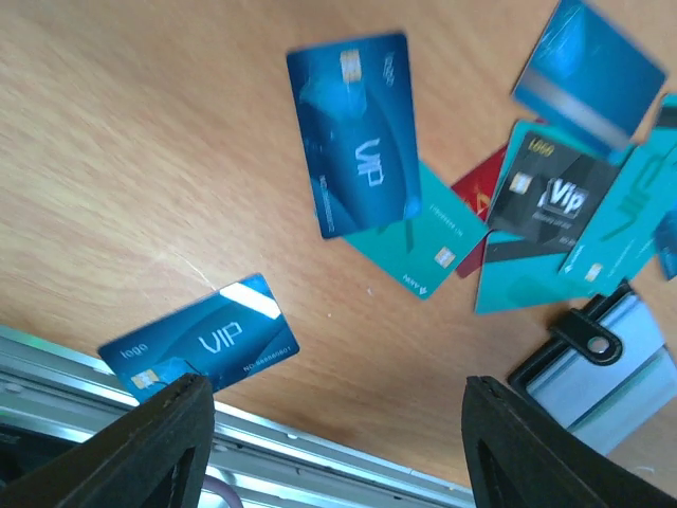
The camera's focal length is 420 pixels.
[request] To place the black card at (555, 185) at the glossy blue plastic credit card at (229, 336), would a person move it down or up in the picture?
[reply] down
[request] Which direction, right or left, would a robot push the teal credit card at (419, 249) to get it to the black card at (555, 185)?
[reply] right
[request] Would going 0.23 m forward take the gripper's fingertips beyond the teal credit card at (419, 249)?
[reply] yes
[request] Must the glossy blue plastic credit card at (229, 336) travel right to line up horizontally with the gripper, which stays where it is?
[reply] yes
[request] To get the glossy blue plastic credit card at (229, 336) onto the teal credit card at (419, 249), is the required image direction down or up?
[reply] up
